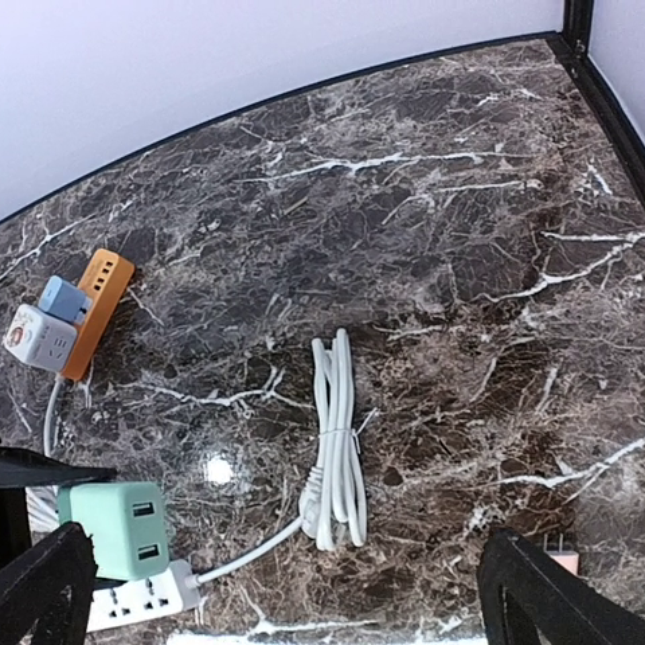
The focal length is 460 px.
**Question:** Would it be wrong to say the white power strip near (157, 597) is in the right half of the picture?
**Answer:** yes

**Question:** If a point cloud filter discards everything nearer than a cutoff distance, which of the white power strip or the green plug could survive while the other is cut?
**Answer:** the white power strip

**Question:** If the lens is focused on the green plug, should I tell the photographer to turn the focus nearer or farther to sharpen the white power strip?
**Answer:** farther

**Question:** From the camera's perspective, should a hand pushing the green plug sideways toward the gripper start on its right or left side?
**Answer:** left

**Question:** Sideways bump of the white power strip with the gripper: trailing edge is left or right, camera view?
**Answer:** right

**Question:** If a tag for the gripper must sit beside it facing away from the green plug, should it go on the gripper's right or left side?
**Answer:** right

